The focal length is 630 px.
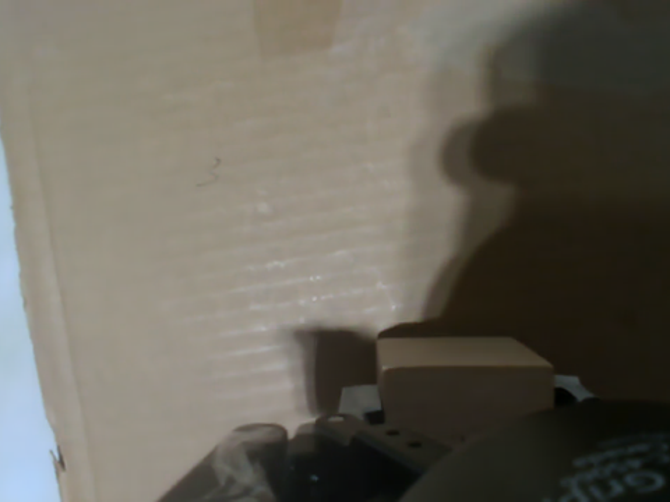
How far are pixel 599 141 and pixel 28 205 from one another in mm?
221

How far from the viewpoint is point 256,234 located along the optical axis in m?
0.245

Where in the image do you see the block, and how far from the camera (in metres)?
(464, 384), 0.165 metres

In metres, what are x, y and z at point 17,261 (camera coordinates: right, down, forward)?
(-0.126, 0.004, 0.254)

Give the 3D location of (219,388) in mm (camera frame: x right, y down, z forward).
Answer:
(-45, 54, 247)

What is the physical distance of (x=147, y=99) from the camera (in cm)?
24.8

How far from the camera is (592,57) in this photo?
236 mm

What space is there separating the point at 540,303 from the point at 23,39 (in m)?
0.225

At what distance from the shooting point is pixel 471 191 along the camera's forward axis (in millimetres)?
239

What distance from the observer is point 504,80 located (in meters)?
0.238

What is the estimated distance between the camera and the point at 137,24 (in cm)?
24.8

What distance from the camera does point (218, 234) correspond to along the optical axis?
0.246 metres

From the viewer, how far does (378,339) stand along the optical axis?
0.225 metres

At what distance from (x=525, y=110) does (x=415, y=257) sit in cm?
6.9

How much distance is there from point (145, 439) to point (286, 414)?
57 mm

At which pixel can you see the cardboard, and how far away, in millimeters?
[170, 209], 247 millimeters
